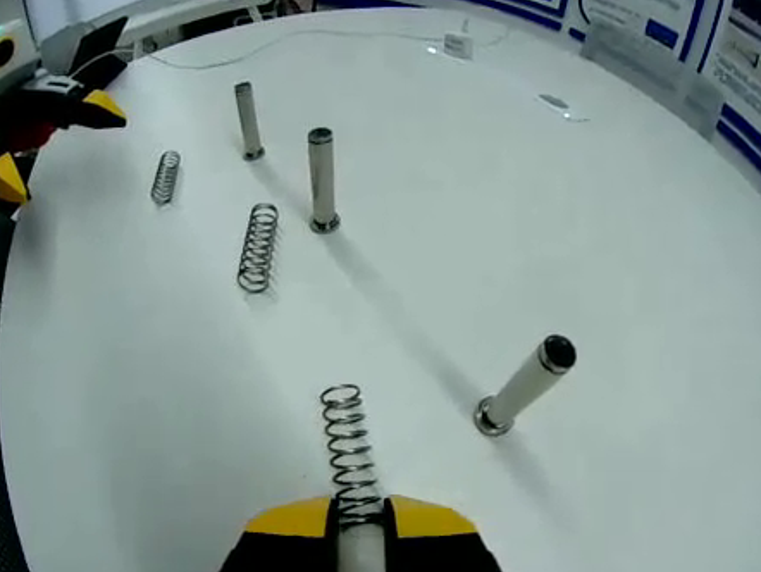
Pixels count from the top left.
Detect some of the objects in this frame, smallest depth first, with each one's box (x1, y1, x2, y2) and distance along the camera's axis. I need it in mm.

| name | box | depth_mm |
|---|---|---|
| white cylindrical post | [473, 334, 577, 436] | 127 |
| white cylindrical post | [308, 127, 339, 233] | 183 |
| white cylindrical post | [234, 83, 265, 160] | 191 |
| small white box | [444, 33, 473, 60] | 382 |

